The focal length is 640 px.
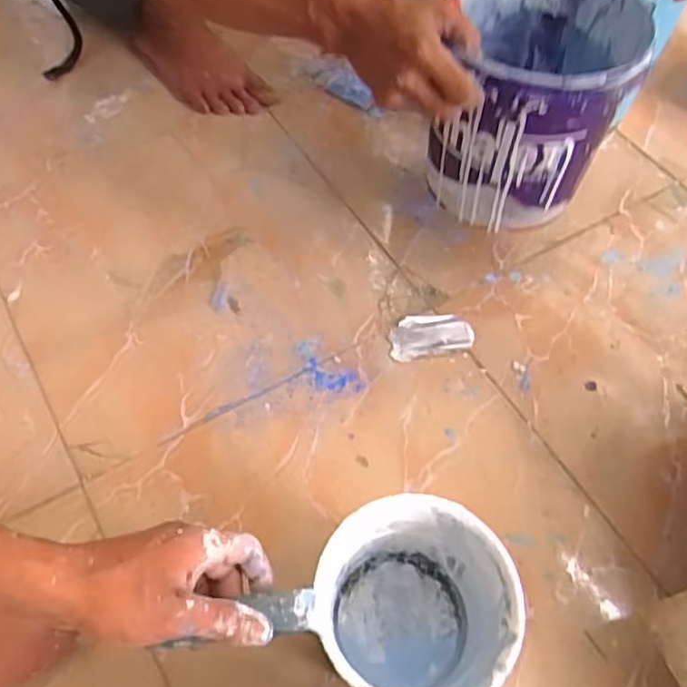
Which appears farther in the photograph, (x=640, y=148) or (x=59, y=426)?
(x=640, y=148)

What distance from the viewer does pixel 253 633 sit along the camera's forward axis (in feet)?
1.31

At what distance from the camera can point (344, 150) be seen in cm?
87.5

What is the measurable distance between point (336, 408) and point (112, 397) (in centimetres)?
22.3

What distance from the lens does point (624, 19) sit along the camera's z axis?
1.996 feet

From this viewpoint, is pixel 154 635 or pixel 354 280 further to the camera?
pixel 354 280

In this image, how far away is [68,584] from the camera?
0.37m

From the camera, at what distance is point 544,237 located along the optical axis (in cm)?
77.6

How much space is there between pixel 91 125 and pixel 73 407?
1.392 feet

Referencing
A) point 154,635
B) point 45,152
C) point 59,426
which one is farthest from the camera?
point 45,152

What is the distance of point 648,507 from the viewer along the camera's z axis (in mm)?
615

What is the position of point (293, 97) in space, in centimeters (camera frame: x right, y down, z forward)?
(-7.1, -34.7, 90.6)

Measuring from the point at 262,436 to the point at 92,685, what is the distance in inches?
9.76

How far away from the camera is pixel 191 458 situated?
2.011 ft

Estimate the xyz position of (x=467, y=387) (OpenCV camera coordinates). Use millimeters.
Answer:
(130, 46, 676)

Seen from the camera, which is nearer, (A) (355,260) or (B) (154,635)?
(B) (154,635)

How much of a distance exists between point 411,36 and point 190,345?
14.42 inches

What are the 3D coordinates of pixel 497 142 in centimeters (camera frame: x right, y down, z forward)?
(13.8, -17.9, 57.8)

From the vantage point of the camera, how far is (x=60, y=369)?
0.66 metres

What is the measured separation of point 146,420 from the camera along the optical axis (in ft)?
2.06

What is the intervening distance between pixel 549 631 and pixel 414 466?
7.11 inches

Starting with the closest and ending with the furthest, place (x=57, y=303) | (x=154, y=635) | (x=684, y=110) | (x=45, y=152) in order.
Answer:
(x=154, y=635) < (x=57, y=303) < (x=45, y=152) < (x=684, y=110)

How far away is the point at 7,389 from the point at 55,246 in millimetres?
185
